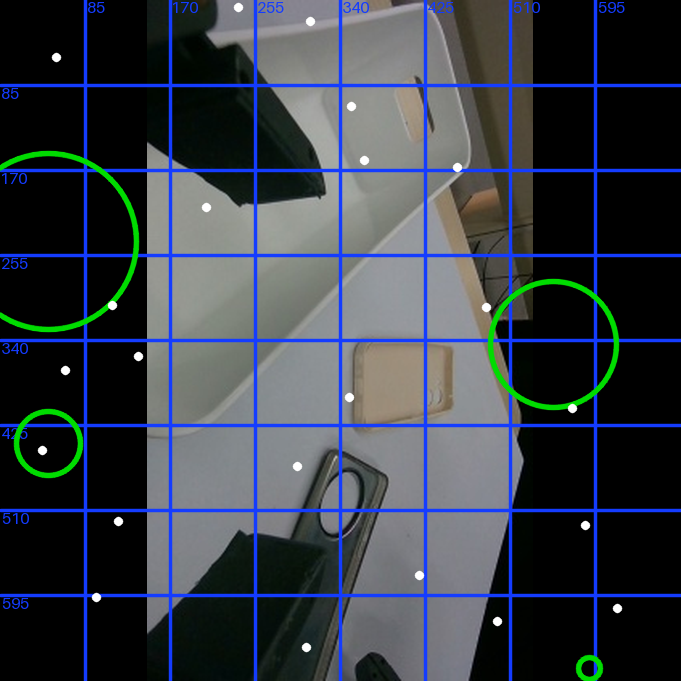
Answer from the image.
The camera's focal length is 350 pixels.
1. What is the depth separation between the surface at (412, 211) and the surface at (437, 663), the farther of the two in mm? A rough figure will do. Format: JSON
{"value_mm": 201}
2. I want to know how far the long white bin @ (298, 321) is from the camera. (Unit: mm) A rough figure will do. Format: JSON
{"value_mm": 139}
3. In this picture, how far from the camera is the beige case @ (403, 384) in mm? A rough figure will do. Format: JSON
{"value_mm": 357}
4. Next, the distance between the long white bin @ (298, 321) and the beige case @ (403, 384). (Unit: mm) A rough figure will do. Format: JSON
{"value_mm": 239}
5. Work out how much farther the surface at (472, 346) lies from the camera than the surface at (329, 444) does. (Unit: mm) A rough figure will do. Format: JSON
{"value_mm": 204}
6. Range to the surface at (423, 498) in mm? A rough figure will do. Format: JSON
{"value_mm": 385}
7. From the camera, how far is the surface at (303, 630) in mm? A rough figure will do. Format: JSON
{"value_mm": 257}
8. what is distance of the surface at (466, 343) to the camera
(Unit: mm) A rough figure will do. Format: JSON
{"value_mm": 470}
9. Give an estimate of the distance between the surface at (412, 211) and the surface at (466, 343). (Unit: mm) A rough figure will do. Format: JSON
{"value_mm": 310}
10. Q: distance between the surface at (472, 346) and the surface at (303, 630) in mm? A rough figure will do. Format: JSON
{"value_mm": 374}
